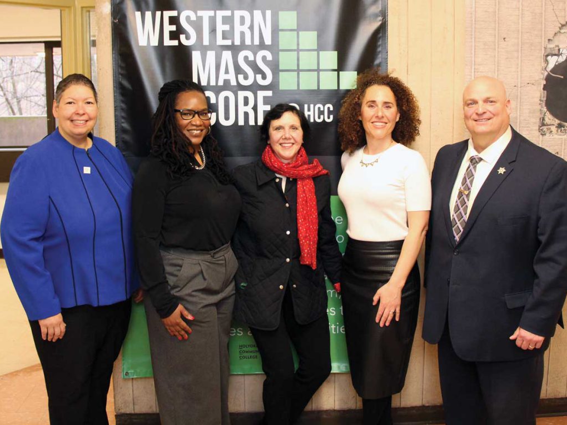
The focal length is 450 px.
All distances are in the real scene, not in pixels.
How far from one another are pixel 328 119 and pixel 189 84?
2.48 feet

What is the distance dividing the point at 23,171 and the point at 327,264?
1.37 metres

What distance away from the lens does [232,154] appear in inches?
94.2

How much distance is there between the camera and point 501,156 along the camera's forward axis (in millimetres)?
1776

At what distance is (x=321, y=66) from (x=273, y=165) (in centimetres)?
68

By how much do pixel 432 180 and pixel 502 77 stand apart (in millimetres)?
816

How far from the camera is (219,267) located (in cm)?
194

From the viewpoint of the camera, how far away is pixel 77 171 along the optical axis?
1.77 metres

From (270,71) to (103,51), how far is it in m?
0.86

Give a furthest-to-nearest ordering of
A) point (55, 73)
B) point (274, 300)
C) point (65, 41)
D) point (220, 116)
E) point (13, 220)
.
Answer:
point (55, 73) → point (65, 41) → point (220, 116) → point (274, 300) → point (13, 220)

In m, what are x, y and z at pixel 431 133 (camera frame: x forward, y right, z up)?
(2.43, 0.79, 0.43)

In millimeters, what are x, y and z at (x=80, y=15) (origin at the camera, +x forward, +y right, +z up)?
(2820, -1259, 1226)

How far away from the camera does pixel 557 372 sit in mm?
2598

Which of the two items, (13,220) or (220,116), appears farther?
(220,116)

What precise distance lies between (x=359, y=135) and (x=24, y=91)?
224 inches

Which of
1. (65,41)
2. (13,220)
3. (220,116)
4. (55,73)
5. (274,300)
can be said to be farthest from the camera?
(55,73)

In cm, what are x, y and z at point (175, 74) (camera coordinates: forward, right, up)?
(233, -56, 71)

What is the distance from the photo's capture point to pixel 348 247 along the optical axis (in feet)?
7.00

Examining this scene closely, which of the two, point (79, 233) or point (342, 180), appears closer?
point (79, 233)

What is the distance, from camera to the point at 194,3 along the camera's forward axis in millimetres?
2303

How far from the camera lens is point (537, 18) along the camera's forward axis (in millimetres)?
2402

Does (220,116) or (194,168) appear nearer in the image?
(194,168)

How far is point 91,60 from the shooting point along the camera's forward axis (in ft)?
9.96
